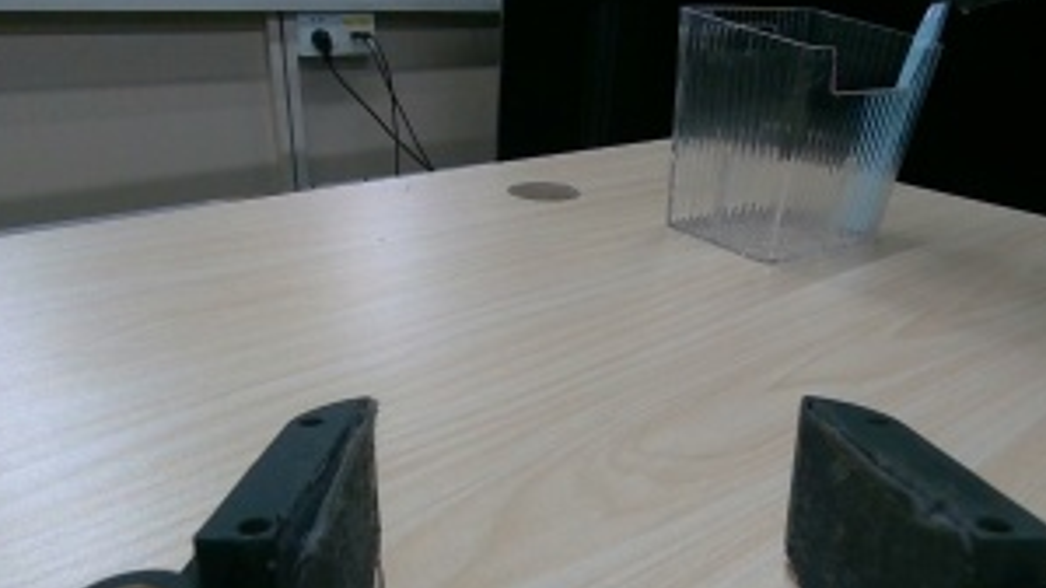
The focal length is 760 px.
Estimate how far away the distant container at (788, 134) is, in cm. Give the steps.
Actual size ≈ 12.4 cm
Edge pixels: (672, 118), (910, 135)
Size in the image = √((910 - 672)² + (135 - 118)²) = 239 px
Depth = focal length · actual size / size in the image = 760 · 12.4 / 239 = 39.4 cm
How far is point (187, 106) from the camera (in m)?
1.510
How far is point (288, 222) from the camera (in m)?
0.429
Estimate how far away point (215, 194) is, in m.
1.620
